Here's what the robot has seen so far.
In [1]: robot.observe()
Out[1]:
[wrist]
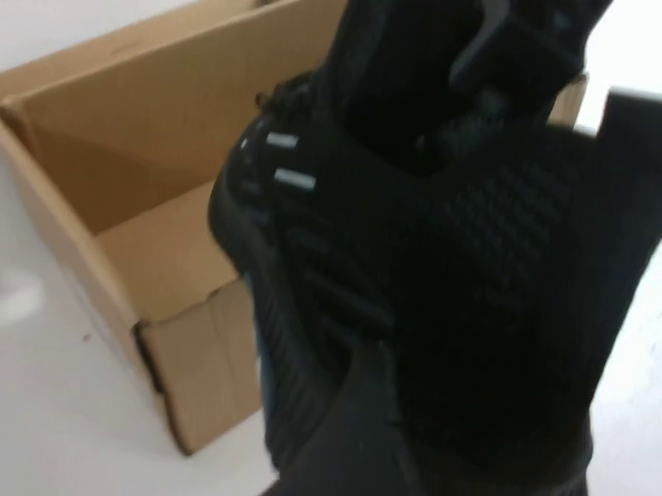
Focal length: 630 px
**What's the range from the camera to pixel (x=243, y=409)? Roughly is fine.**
36 centimeters

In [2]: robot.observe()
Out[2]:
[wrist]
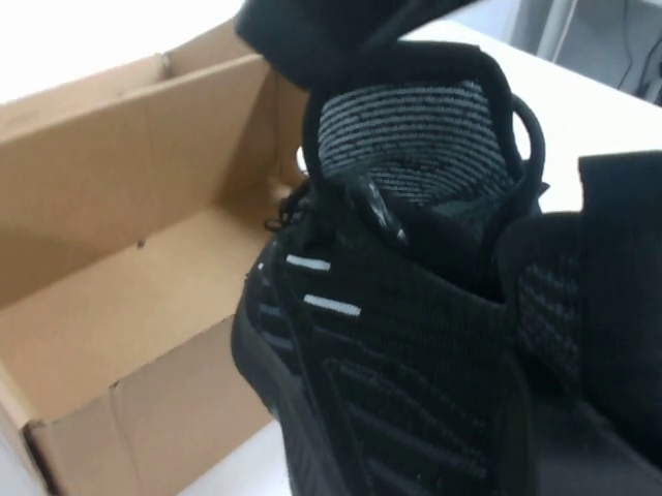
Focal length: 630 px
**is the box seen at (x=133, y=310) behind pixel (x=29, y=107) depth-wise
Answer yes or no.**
No

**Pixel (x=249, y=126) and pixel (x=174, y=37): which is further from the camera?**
Pixel (x=174, y=37)

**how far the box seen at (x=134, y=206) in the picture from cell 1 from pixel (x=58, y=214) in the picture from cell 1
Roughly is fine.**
16 centimeters

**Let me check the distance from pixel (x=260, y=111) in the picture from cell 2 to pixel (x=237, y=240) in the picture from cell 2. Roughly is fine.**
11 centimeters

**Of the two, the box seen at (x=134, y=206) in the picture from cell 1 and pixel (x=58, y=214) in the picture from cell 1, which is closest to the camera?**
Pixel (x=58, y=214) in the picture from cell 1

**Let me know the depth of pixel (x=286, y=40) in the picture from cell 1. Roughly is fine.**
48 centimeters

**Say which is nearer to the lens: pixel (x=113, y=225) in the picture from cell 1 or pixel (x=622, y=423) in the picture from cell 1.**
Pixel (x=622, y=423) in the picture from cell 1

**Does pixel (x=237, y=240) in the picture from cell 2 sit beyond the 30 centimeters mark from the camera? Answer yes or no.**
Yes

